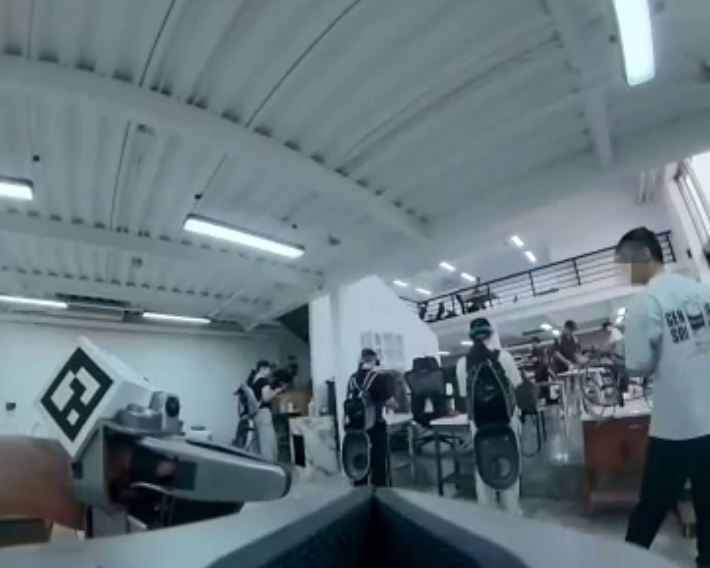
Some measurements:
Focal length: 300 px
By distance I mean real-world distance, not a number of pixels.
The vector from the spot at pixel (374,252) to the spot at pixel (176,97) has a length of 9.1 feet.
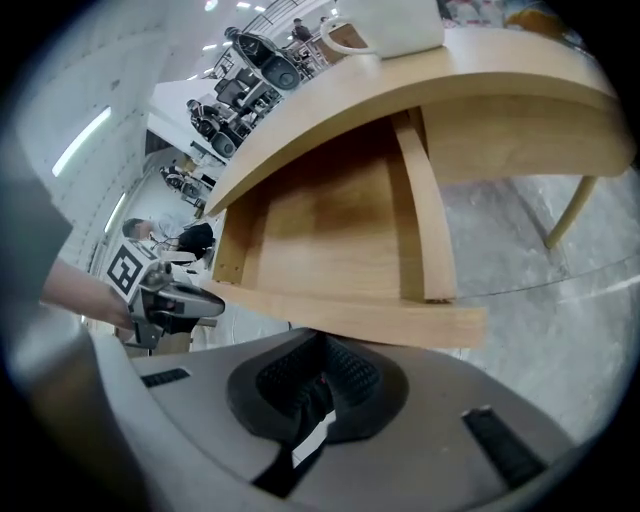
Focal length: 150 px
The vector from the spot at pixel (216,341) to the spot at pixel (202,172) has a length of 11.6 feet.
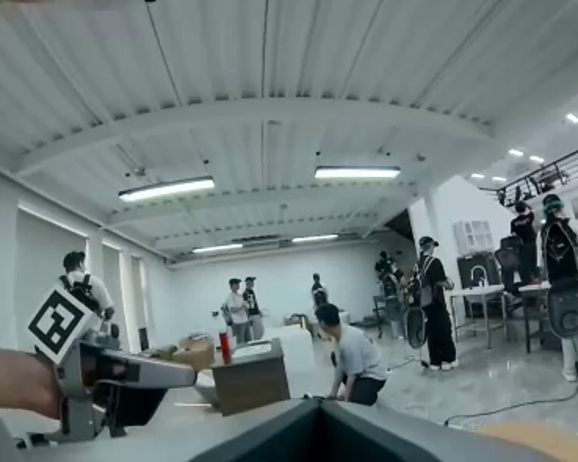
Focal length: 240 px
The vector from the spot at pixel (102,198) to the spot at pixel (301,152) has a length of 9.8 feet.
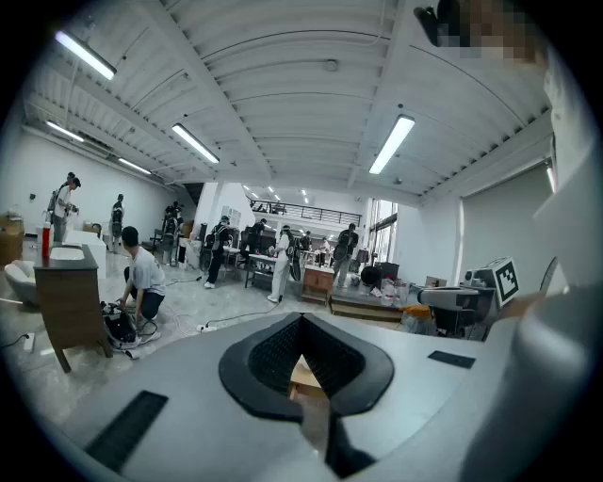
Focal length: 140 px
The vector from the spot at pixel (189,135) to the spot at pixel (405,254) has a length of 18.9 feet.
